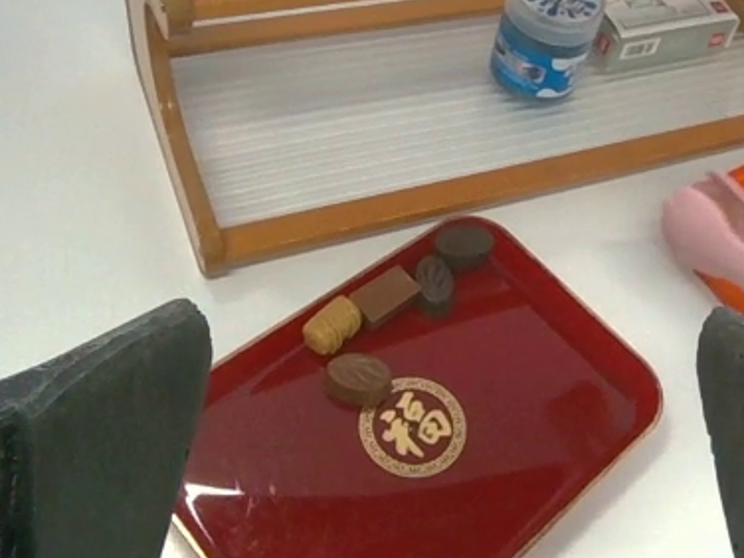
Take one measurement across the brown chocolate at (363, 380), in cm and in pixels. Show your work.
Physical size ≈ 3.3 cm
Endpoints: (325, 380), (390, 380)
Size in pixels = 390 - 325 = 65 px
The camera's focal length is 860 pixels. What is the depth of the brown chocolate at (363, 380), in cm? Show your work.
Depth = focal length · physical size / size in pixels = 860 · 3.3 / 65 = 43.7 cm
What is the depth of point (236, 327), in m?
0.460
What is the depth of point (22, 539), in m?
0.090
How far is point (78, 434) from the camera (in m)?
0.102
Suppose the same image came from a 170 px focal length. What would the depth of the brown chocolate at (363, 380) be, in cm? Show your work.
Depth = focal length · physical size / size in pixels = 170 · 3.3 / 65 = 8.6 cm
